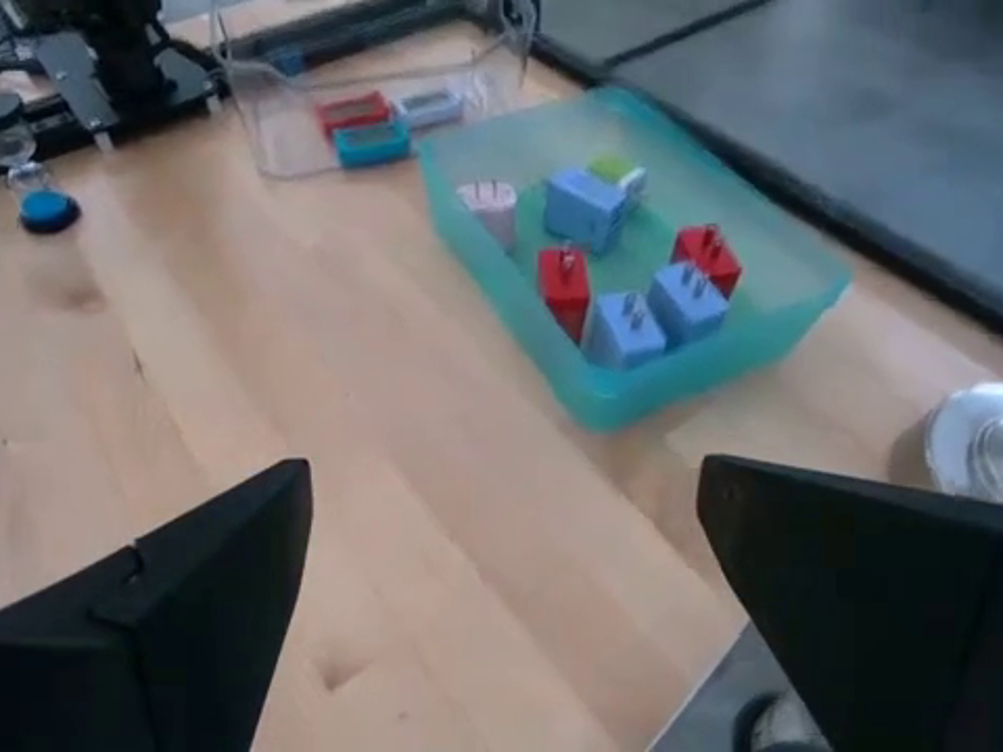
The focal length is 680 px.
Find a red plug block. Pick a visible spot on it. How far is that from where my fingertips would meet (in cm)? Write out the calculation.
Where the fingertips would meet: pixel (516, 489), depth ≈ 10.9 cm
Red plug block: pixel (701, 249), depth ≈ 43.0 cm
Forward = object depth − fingertip depth = 43.0 − 10.9 = 32.1 cm
Right of the fingertips ≈ 14.8 cm
Down from the fingertips ≈ -9.8 cm
Total distance = √(forward² + right² + down²) = √(32.1² + 14.8² + (-9.8)²) = 36.7 cm
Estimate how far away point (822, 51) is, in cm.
245.0
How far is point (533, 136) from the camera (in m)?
0.534
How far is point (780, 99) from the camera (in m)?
2.256
